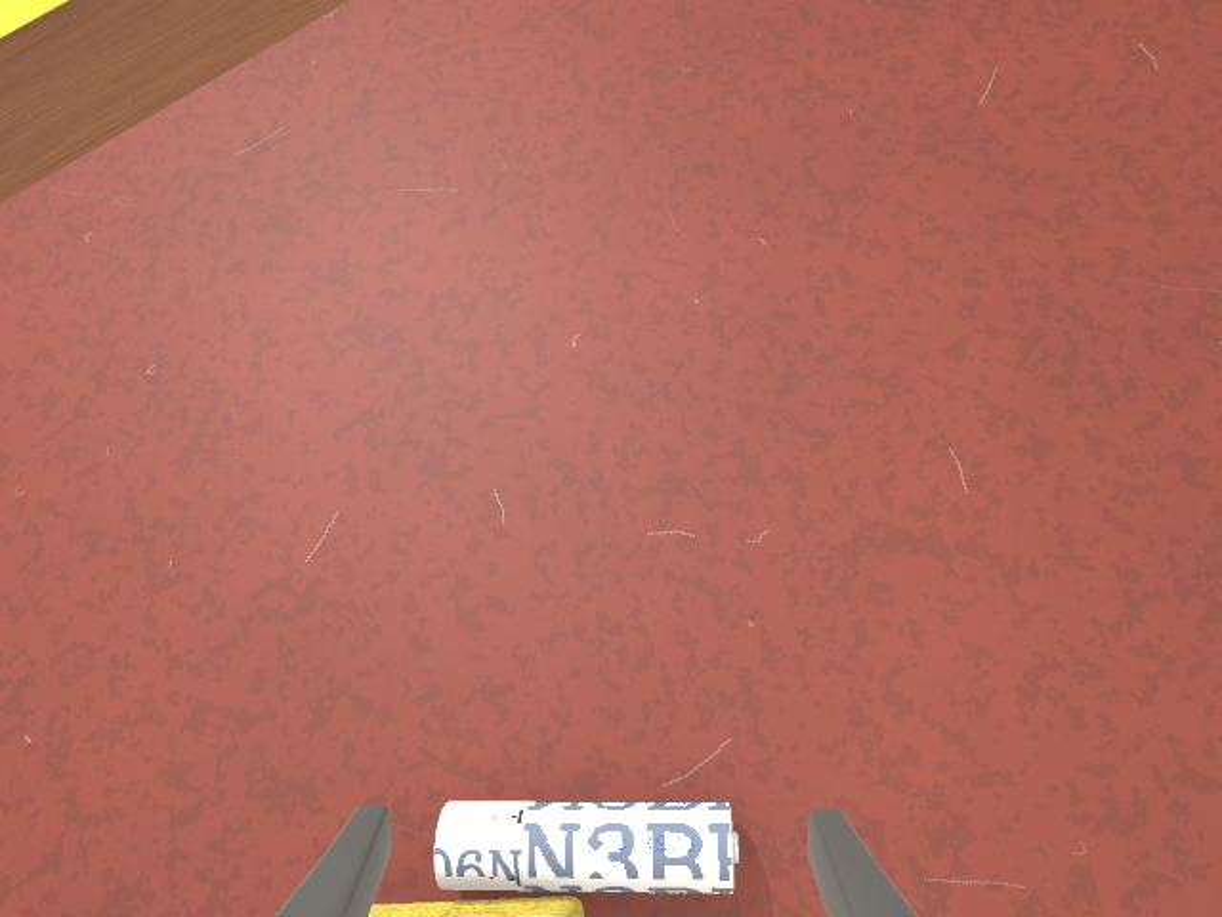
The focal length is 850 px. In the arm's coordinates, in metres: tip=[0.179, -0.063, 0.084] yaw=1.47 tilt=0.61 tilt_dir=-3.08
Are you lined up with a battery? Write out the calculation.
Battery: pixel (587, 847)
Spot straight below the gripper: (622, 818)
Gap right in the image ≈ -0.007 m
Gap up in the image ≈ -0.006 m
Image right, in the arm's axes = (cos(yaw), sin(yaw)) = (cos(1.47), sin(1.47)) = (0.101, 0.995)
Image up, in the arm's axes = (-sin(yaw), cos(yaw)) = (-0.995, 0.101)
Move = gap right × image right + gap up × image up = -0.007 × (0.101, 0.995) + (-0.006) × (-0.995, 0.101) = (0.005, -0.008) m
Goal = tip + move = (0.179, -0.063) + (0.005, -0.008) = (0.184, -0.071) m
Distance to move = √(0.005² + (-0.008)²) = 0.009 m
Lined up (within 0.02 m)? 0.009 < 0.02, so yes
